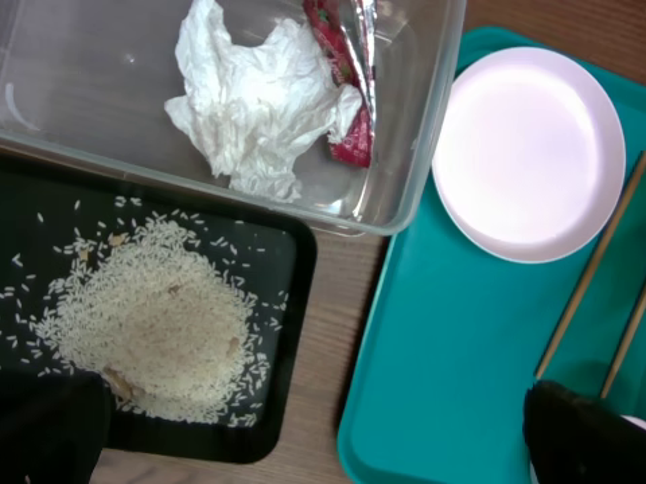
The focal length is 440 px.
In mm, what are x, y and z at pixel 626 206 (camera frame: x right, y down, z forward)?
(292, -34, 420)

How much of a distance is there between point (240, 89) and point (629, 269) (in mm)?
396

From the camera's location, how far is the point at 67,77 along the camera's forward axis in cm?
32.9

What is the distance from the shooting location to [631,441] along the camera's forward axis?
0.07 metres

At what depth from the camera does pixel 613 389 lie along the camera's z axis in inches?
16.50

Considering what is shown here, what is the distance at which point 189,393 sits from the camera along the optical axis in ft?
1.14

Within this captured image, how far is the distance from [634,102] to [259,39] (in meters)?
0.36

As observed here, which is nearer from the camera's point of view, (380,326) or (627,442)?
(627,442)

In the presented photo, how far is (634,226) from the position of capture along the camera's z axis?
422mm

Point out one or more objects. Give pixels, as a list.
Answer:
- clear tub (49, 81)

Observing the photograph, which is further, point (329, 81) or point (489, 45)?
point (489, 45)

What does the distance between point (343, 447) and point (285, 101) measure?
28.3 cm

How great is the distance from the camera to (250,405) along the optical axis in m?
0.36

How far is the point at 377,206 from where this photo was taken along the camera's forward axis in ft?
1.20

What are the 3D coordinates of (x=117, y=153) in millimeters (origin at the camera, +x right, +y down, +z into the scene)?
(-159, -68, 336)

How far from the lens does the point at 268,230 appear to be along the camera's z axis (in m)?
0.36

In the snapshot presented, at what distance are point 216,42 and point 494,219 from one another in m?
0.27
